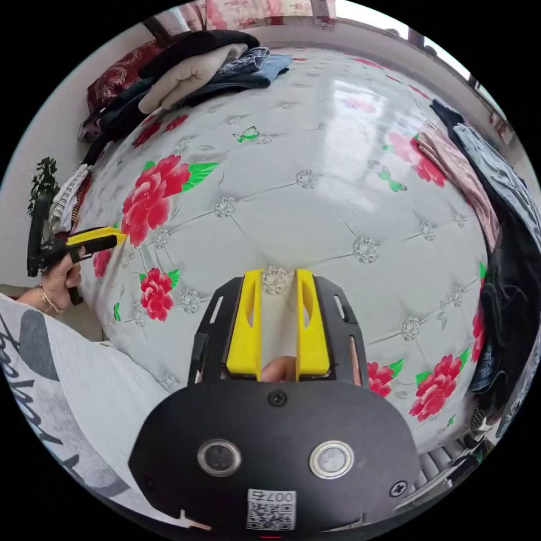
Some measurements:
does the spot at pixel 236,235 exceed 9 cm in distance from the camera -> yes
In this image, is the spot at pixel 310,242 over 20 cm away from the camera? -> no
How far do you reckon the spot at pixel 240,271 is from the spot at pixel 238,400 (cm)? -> 11.7 cm
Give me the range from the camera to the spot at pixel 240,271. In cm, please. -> 14.9 cm
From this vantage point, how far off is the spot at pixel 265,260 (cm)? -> 14.6 cm
